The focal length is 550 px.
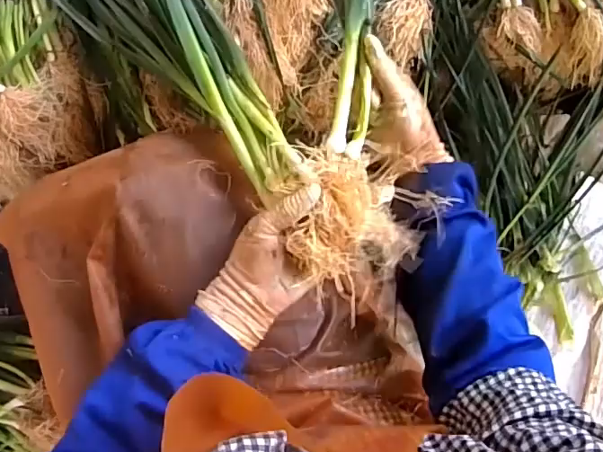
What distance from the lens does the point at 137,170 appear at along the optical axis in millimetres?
482

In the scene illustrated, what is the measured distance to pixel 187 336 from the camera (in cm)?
44.3

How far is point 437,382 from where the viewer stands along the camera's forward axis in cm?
45.5

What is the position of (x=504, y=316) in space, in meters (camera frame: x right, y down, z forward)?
(0.176, 0.081, 0.451)

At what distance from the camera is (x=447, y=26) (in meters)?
0.64

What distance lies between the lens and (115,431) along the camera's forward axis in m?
0.39

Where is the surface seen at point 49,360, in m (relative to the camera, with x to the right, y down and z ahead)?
(-0.257, 0.147, 0.522)

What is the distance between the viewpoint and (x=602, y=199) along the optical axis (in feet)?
2.56

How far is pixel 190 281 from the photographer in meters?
0.50

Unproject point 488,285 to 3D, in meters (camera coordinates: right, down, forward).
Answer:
(0.167, 0.056, 0.471)

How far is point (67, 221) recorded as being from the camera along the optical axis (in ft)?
1.72

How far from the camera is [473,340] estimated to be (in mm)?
441
